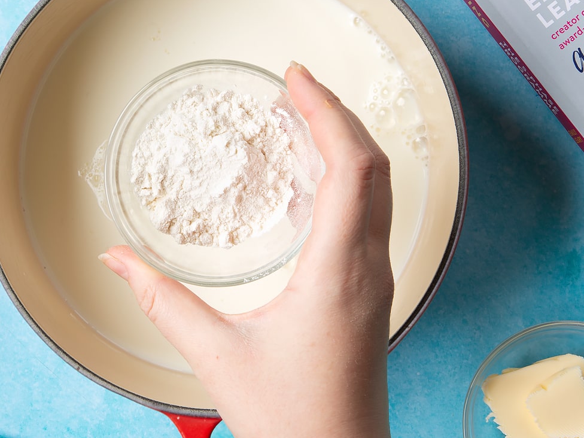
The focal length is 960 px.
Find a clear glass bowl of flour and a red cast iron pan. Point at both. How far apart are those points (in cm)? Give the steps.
Clear glass bowl of flour: pixel (213, 255), depth ≈ 48.9 cm
Red cast iron pan: pixel (74, 11), depth ≈ 49.6 cm
Offset in the image plane ≈ 14.4 cm
Depth offset = 49.6 − 48.9 = 0.7 cm
Total distance = √(offset in the image plane² + depth offset²) = √(14.4² + 0.7²) = 14.4 cm
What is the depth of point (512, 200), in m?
0.530
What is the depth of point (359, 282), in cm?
40.1
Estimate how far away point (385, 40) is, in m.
0.498
